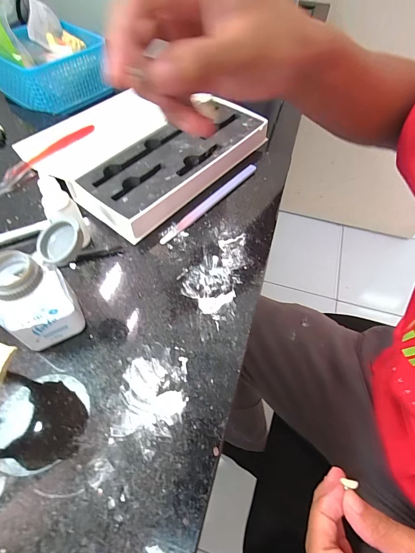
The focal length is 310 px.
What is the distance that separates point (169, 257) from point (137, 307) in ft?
0.180

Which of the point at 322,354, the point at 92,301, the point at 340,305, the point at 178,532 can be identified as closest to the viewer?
the point at 178,532

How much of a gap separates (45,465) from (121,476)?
0.046 meters

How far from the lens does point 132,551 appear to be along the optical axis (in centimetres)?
16.1

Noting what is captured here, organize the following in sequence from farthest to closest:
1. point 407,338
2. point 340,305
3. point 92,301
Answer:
point 340,305 > point 407,338 > point 92,301

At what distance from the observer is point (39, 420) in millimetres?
195

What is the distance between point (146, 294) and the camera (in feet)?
0.816

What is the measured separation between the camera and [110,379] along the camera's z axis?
0.211m

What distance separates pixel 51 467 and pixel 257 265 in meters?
0.202

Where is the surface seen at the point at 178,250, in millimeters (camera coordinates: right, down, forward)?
(-26, -23, 275)

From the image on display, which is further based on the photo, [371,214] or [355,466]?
[371,214]

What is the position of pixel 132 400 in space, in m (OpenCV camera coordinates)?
(-0.050, 0.082, 0.203)

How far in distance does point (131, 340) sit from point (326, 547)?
17.5cm

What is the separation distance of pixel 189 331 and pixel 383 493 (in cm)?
32.0

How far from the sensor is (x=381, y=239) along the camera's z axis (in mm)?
1289

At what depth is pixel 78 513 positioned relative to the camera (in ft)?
0.556

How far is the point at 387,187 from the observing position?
117.6 centimetres

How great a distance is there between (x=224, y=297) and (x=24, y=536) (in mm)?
185

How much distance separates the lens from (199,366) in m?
0.216

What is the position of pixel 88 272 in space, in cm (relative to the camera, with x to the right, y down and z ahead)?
(-10.1, -0.4, 26.0)

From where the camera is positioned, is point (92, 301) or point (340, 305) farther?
point (340, 305)

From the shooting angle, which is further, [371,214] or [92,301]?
[371,214]

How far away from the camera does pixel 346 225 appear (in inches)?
51.99
